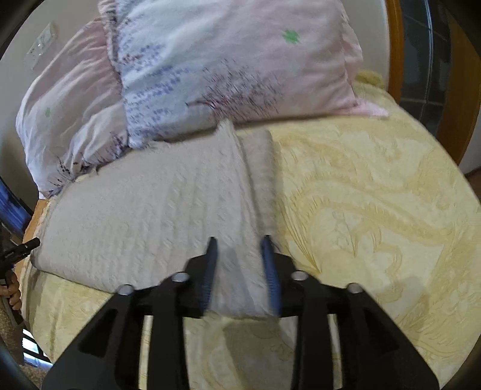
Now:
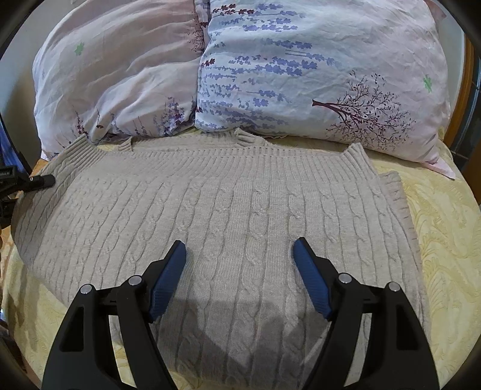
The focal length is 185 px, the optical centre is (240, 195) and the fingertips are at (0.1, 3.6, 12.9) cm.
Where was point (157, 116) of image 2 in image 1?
[107, 147]
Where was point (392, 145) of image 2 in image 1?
[272, 108]
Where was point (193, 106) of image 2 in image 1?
[127, 133]
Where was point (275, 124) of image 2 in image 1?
[171, 129]
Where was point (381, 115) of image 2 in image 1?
[244, 89]
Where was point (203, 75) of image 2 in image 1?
[125, 111]
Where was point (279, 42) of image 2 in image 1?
[154, 73]
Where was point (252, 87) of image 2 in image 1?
[148, 110]
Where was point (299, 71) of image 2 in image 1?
[170, 87]
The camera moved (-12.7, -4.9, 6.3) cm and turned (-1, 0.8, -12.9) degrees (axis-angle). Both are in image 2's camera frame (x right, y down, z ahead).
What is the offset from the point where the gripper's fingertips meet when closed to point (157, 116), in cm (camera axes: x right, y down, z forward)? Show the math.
In image 1: (107, 147)
Lens distortion: too large to triangulate
Depth by eye ≈ 22.8 cm
Right of the camera ≈ -11.9 cm
Down from the camera ≈ -11.2 cm
From the fingertips = (right, down, depth) - fingertips = (-11.9, -11.2, 22.8) - (0.1, 3.6, 12.9) = (-12.0, -14.8, 9.9) cm
Between the fingers? no
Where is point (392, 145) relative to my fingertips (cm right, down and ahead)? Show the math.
In image 1: (272, 108)
Lens distortion: too large to triangulate
Depth by eye ≈ 17.3 cm
Right of the camera ≈ 19.6 cm
Down from the camera ≈ -6.3 cm
From the fingertips = (right, down, depth) - fingertips = (19.6, -6.3, 17.3) - (0.1, 3.6, 12.9) = (19.5, -9.9, 4.4) cm
Between the fingers? no
